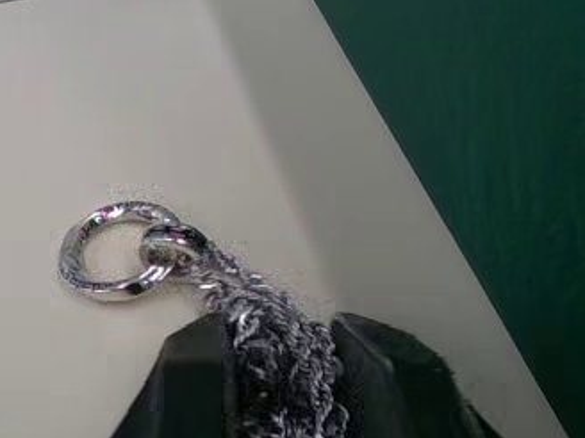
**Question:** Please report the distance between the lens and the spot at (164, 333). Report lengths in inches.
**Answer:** 4.0 in.

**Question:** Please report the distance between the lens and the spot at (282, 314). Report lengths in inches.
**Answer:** 3.8 in.

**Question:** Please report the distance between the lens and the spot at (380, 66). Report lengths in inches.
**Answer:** 5.2 in.

